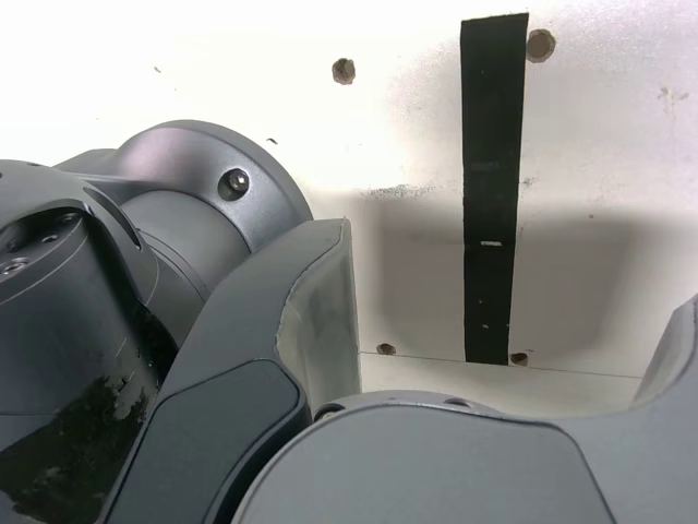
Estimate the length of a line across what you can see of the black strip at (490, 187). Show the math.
Actual size ≈ 2.0 cm
Edges: (463, 186), (518, 189)
Apparent size = √((518 - 463)² + (189 - 186)²) = 55 px
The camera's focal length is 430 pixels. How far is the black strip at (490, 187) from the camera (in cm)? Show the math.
Distance = focal length × actual size / apparent size = 430 × 2.0 / 55 = 15.6 cm
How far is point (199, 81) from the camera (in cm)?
16.6
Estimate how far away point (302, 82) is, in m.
0.156
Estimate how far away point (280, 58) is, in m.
0.154
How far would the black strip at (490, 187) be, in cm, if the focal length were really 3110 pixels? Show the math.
Distance = focal length × actual size / apparent size = 3110 × 2.0 / 55 = 113.1 cm
